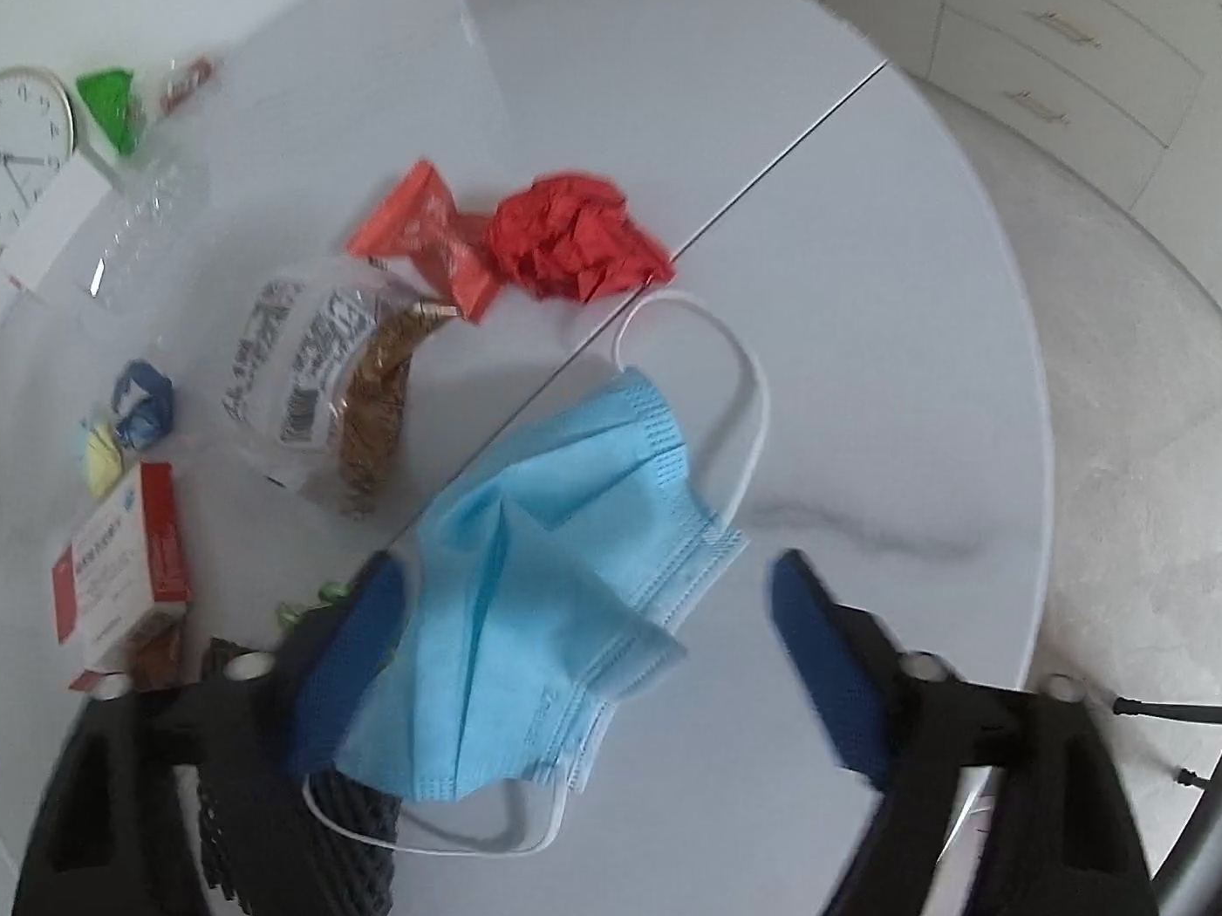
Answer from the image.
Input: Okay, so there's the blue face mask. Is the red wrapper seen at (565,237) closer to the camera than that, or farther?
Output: farther
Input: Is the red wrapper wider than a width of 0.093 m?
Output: Nope.
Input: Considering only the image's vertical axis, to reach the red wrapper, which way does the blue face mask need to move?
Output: up
